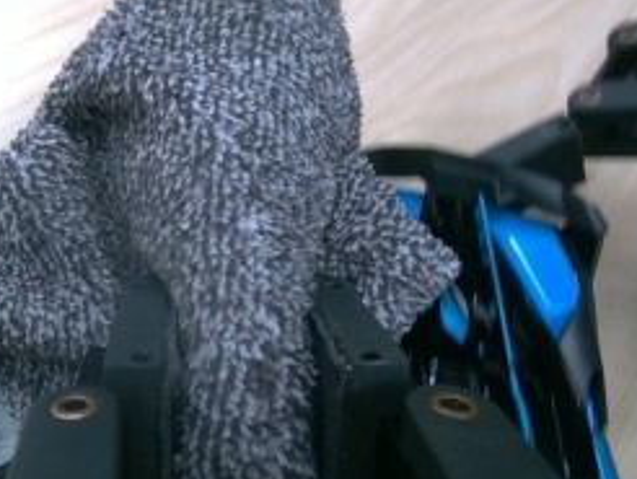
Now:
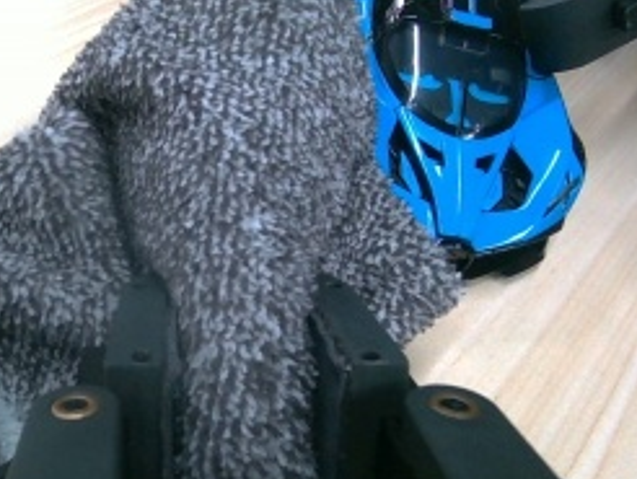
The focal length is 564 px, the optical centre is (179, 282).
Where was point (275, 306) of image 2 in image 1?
moved
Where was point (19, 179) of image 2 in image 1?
moved
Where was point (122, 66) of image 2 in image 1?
moved
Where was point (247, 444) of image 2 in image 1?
moved
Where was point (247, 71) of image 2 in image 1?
moved
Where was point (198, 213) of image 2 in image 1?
moved
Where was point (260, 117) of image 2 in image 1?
moved
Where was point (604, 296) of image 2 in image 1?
out of view
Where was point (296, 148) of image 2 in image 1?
moved
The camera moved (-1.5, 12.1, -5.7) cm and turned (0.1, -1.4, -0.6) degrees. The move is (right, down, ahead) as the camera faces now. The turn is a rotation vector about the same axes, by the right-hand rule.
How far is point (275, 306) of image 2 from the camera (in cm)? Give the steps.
Match in image 1: it moved, so can't triangulate
Depth by eye ~ 8.0 cm
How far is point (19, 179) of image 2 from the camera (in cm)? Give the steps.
Match in image 1: it moved, so can't triangulate
Depth by eye ~ 9.9 cm
